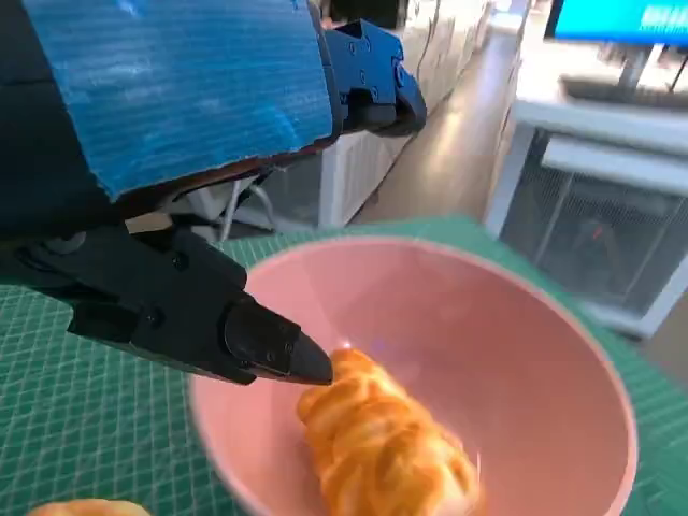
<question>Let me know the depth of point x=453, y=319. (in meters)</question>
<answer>Around 0.284 meters.</answer>
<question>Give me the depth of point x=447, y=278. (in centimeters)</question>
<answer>Its depth is about 27.9 centimeters.</answer>
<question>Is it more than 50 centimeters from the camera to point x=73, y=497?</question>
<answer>No</answer>
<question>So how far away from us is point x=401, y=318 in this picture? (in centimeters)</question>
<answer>Depth: 29.4 centimeters.</answer>
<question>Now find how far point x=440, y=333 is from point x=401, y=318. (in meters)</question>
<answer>Somewhere around 0.028 meters.</answer>
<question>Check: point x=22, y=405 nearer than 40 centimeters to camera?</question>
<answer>Yes</answer>
